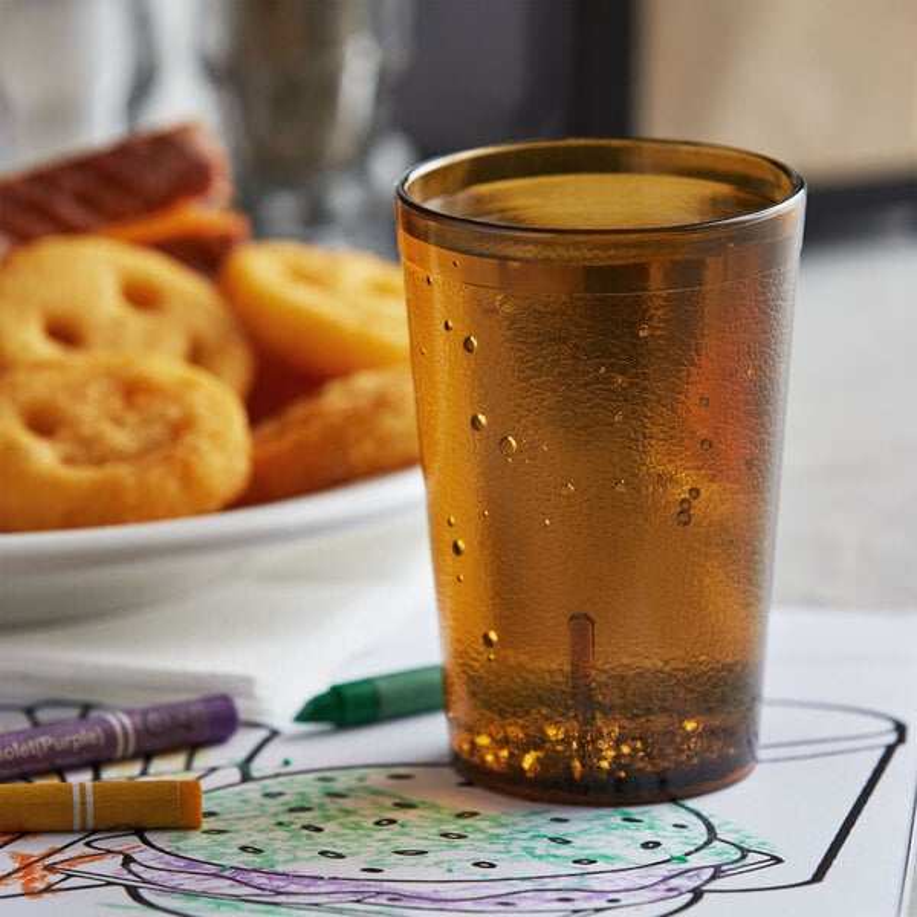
**I'm curious how long the rim of plastic cup is. Answer in inches.**
2.6 in

**I'm curious how long the amber plastic tumbler is. Answer in inches.**
4.2 in

**Confirm or deny: the amber plastic tumbler is wider than 5 in.**
No

